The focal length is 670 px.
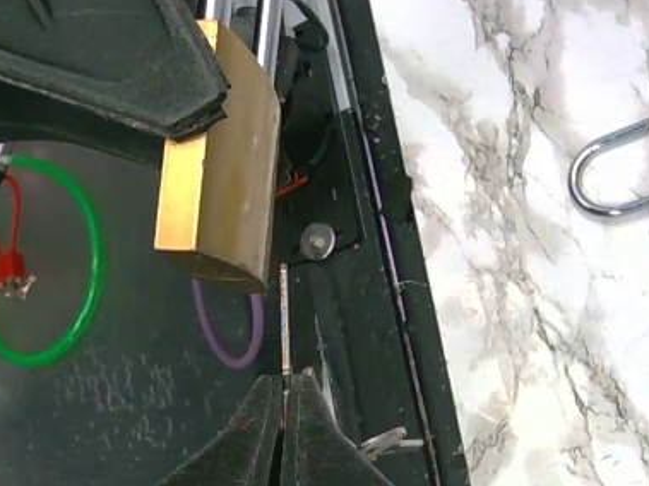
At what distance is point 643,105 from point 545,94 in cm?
6.2

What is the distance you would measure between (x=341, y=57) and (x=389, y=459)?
1.041 ft

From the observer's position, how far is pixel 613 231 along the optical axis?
16.59 inches

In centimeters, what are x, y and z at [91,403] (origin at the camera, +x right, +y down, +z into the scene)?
(-21.5, 14.8, 60.7)

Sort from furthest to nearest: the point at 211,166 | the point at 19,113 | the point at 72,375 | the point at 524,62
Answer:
the point at 72,375 > the point at 524,62 > the point at 19,113 > the point at 211,166

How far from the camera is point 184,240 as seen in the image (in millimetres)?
121

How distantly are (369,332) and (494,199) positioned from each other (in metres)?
0.129

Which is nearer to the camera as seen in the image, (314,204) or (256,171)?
(256,171)

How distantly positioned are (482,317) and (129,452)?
1.083ft

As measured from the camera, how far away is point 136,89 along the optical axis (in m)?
0.124

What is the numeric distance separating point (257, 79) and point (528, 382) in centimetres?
34.0

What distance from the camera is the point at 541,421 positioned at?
415mm

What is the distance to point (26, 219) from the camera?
2.308 feet

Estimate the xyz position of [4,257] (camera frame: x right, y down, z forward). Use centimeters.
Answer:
(-33.2, 1.5, 69.1)

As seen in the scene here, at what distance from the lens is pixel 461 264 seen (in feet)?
1.525

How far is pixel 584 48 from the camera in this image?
45.7cm

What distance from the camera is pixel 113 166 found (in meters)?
0.654

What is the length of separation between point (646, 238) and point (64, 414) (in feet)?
1.698

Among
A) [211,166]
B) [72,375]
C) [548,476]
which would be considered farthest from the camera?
[72,375]

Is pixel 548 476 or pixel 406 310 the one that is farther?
pixel 406 310

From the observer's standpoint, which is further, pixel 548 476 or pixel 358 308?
pixel 358 308

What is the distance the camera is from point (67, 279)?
0.653 m

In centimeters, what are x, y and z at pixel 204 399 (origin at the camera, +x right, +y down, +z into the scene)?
(-9.9, 12.9, 54.4)
